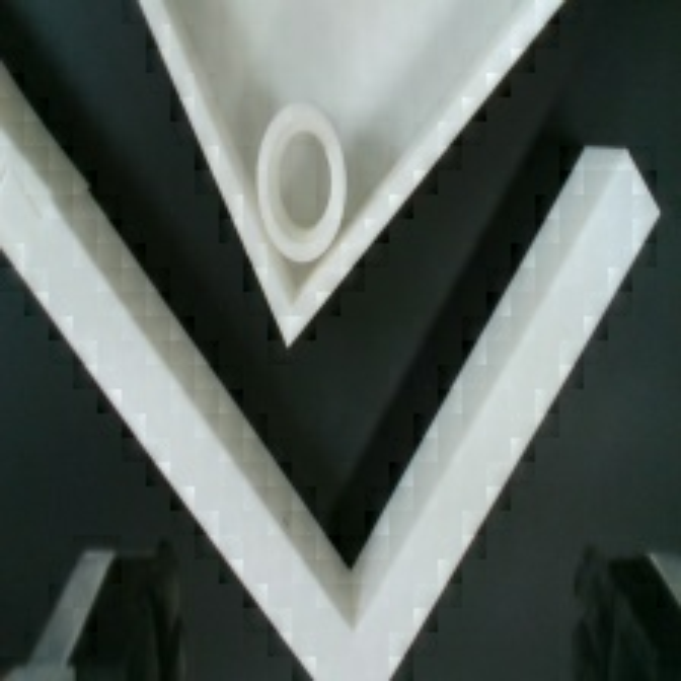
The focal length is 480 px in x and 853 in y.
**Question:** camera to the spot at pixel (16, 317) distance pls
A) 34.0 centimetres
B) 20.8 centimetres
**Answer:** B) 20.8 centimetres

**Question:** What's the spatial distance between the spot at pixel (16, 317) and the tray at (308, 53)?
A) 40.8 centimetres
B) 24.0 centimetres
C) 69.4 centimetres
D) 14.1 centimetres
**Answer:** D) 14.1 centimetres

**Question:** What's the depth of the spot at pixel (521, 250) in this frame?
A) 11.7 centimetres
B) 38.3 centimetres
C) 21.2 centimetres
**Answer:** C) 21.2 centimetres

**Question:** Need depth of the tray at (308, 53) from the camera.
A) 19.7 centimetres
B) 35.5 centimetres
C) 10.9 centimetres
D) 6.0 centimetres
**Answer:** A) 19.7 centimetres

